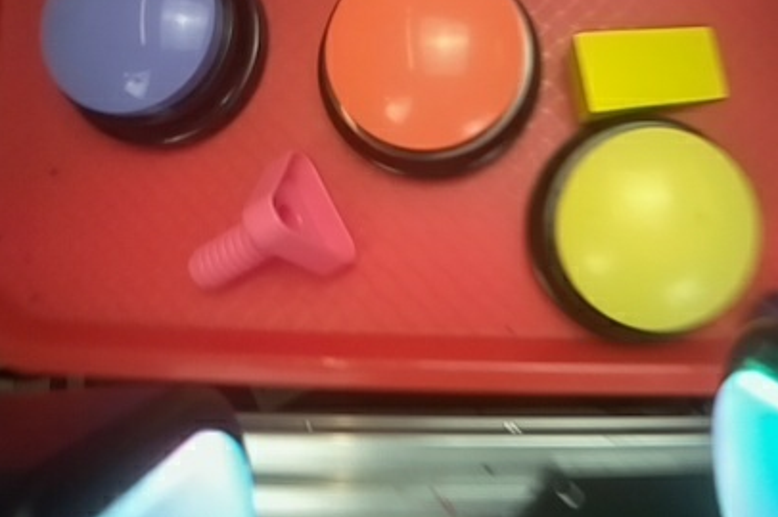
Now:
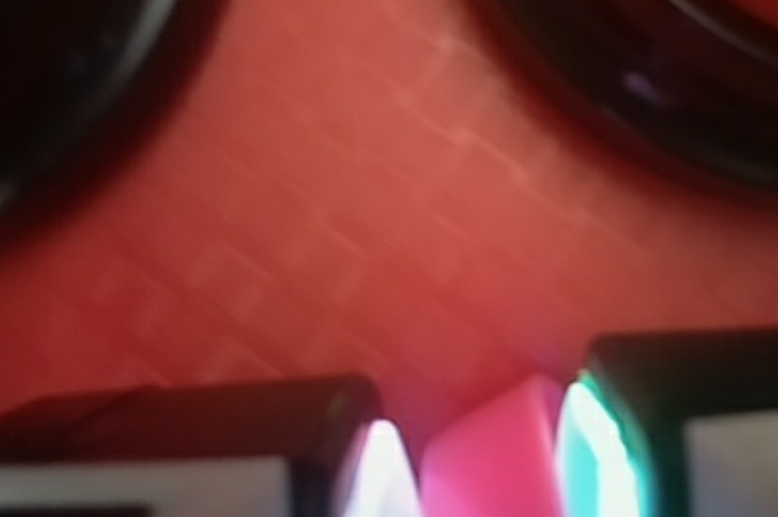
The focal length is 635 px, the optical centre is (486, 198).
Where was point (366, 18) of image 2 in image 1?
[299, 96]
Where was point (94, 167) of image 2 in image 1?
[214, 125]
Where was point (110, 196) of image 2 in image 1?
[217, 134]
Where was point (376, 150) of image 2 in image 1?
[293, 136]
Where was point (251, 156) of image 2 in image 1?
[259, 131]
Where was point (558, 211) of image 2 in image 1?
[340, 163]
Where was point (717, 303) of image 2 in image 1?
[378, 199]
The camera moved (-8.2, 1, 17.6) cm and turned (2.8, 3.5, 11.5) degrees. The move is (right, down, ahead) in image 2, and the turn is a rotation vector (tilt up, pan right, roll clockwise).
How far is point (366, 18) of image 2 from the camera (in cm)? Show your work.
In image 1: (299, 96)
Lens distortion: small
Without the rotation = (299, 96) rotated by (-2.8, -3.5, -11.5) degrees = (243, 169)
Disparity in y = 169 - 18 = 151 px
Pixels from centre = 169 - 198 = -29 px
Depth = (focal length * move down - pixels from centre * move ahead) / disparity = (635 * 1 - (-29) * 17.6) / 151 = (635 - (-510.4)) / 151 = 1145.4 / 151 = 7.6 cm
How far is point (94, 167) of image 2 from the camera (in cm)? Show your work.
In image 1: (214, 125)
Lens distortion: too large to triangulate
Depth by eye ≈ 7.3 cm
